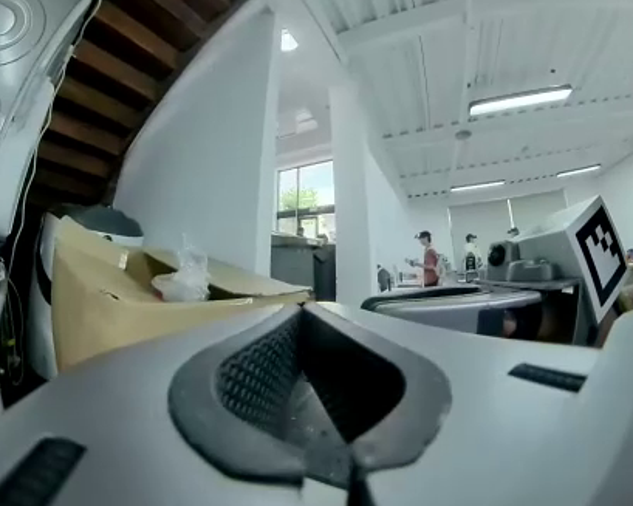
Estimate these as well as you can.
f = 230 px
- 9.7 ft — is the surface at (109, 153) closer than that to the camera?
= yep
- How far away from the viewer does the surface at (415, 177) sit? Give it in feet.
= 14.7
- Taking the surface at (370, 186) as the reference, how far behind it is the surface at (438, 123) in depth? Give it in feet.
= 3.2
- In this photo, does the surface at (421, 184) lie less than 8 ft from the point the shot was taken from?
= nope
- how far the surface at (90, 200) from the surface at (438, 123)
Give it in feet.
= 13.3
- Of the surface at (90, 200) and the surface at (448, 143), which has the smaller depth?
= surface at (90, 200)
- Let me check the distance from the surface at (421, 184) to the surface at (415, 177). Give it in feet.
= 0.7
